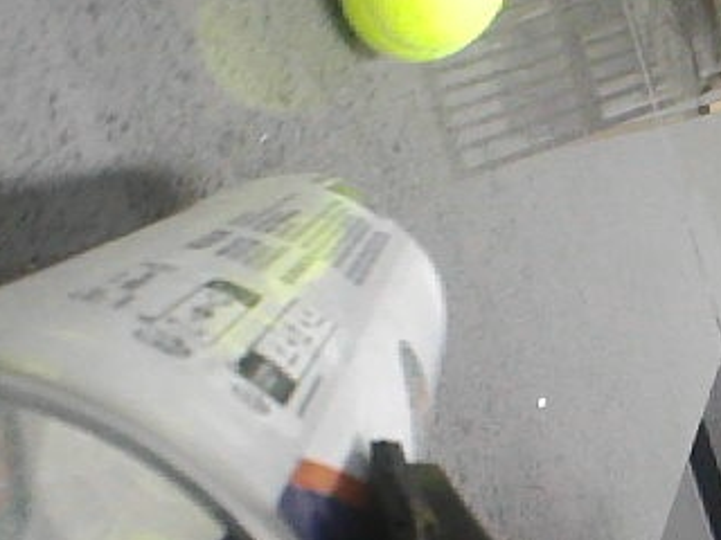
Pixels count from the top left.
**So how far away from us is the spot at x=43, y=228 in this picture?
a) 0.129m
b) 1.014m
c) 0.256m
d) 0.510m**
c

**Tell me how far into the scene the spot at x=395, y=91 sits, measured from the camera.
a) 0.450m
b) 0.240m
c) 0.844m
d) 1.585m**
a

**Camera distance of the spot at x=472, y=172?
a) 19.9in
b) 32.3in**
a

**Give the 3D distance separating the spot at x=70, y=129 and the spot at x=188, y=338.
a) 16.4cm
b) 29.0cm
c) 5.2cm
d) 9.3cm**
a

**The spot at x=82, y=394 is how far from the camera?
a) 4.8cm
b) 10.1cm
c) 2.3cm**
b

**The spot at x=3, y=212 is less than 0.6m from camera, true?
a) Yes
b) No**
a

